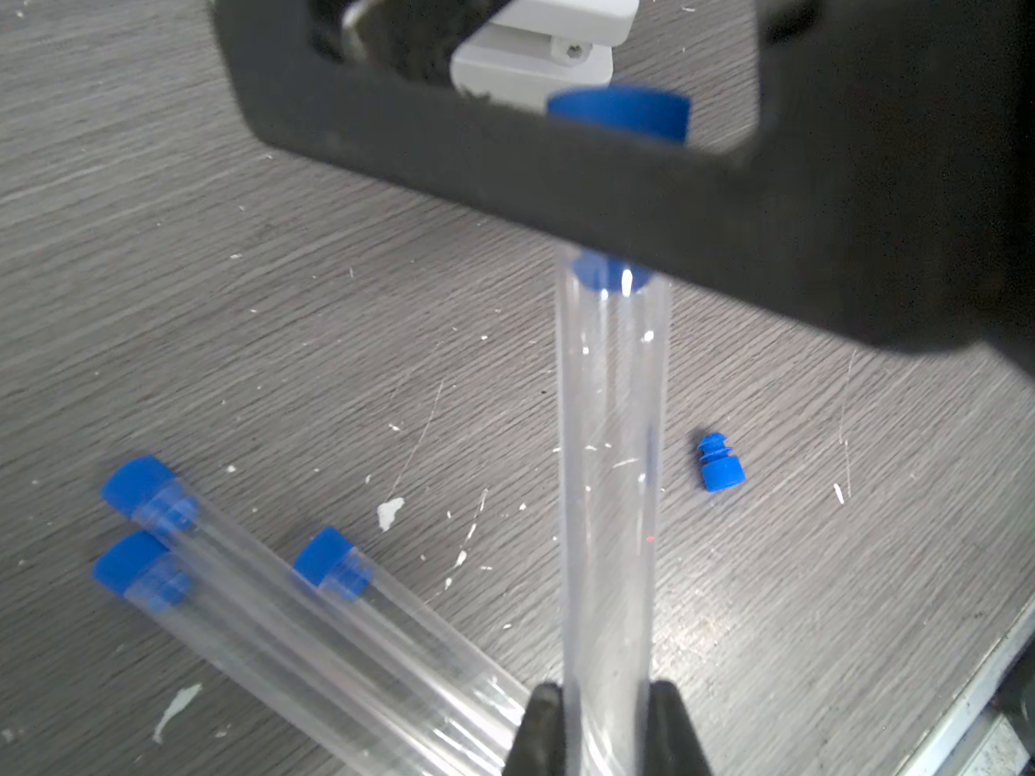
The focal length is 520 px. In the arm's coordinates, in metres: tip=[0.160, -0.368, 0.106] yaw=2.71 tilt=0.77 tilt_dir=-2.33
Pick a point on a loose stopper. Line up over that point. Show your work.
Loose stopper: at (720, 464)
Spot straight below the gripper: (509, 648)
Error right in the image ≈ 0.079 m
Error up in the image ≈ 0.062 m
Image right, in the arm's axes = (cos(yaw), sin(yaw)) = (cos(2.71), sin(2.71)) = (-0.908, 0.418)
Image up, in the arm's axes = (-sin(yaw), cos(yaw)) = (-0.418, -0.908)
Move = error right * image right + error up * image up = 0.079 * (-0.908, 0.418) + 0.062 * (-0.418, -0.908) = (-0.098, -0.023) m
New position = tip + move = (0.160, -0.368) + (-0.098, -0.023) = (0.062, -0.391) m
Distance to move = sqrt((-0.098)^2 + (-0.023)^2) = 0.101 m
Already lined up (within 0.02 m)? 0.101 >= 0.02, so no
